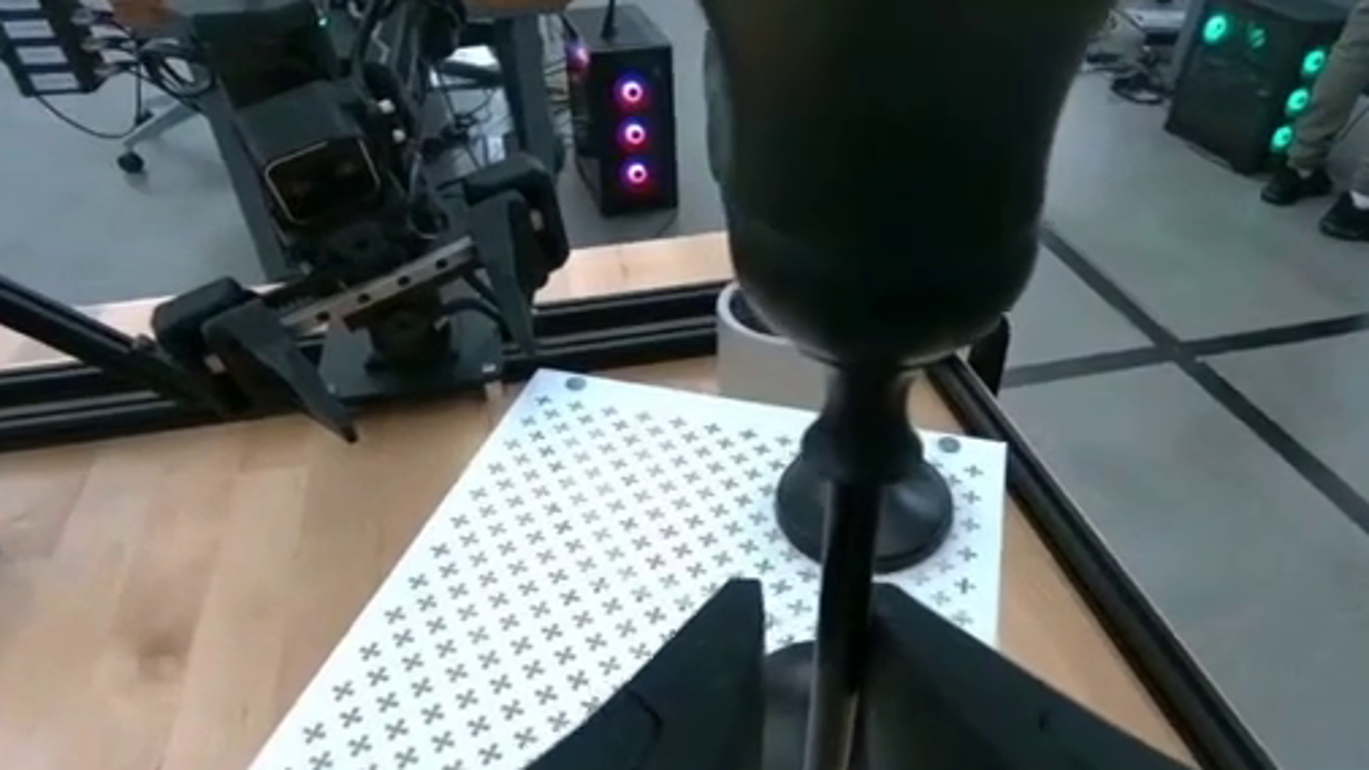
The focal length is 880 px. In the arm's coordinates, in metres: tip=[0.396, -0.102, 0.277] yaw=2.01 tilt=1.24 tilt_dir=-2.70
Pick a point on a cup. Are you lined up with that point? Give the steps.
Cup: at (890, 150)
Going straight down, the gripper lands at: (822, 621)
Gap right in the image ≈ 0.002 m
Gap up in the image ≈ -0.002 m
Image right, in the arm's axes = (cos(yaw), sin(yaw)) = (cos(2.01), sin(2.01)) = (-0.425, 0.905)
Image up, in the arm's axes = (-sin(yaw), cos(yaw)) = (-0.905, -0.425)
Move = gap right × image right + gap up × image up = 0.002 × (-0.425, 0.905) + (-0.002) × (-0.905, -0.425) = (0.001, 0.003) m
Target = tip + move = (0.396, -0.102) + (0.001, 0.003) = (0.397, -0.099) m
Length of the move = √(0.001² + 0.003²) = 0.003 m
Lined up (within 0.02 m)? 0.003 < 0.02, so yes
